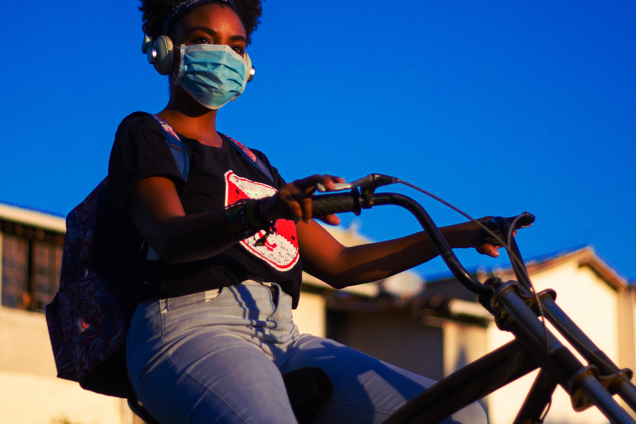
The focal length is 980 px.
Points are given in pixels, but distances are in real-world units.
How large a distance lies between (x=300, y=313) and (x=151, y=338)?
14.5 m

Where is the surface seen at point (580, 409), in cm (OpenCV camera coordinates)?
(60, 45, 227)

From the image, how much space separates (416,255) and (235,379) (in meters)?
0.86

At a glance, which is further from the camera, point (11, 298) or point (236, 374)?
point (11, 298)

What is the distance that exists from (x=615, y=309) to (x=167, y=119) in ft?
72.1

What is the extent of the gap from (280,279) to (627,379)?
3.59 ft

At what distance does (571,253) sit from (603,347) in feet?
7.53

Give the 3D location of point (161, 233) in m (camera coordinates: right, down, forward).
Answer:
(-0.41, 0.06, 2.55)

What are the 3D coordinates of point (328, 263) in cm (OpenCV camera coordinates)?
(3, 17, 330)

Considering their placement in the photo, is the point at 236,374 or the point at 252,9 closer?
the point at 236,374

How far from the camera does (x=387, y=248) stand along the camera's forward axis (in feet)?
10.5

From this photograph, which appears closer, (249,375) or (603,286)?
(249,375)

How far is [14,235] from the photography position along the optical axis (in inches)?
578

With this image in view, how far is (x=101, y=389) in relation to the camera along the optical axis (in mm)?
2963

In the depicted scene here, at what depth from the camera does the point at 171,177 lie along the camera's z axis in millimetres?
2760

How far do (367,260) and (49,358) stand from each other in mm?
12453

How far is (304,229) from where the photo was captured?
131 inches

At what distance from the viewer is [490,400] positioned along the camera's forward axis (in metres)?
17.3

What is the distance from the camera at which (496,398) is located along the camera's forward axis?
1866 centimetres

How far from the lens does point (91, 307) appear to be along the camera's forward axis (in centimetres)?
284

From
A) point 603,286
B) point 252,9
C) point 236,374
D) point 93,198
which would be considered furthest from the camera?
point 603,286

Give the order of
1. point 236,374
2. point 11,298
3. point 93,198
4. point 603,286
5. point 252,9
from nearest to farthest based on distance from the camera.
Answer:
point 236,374, point 93,198, point 252,9, point 11,298, point 603,286

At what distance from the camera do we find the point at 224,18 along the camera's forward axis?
10.7 feet
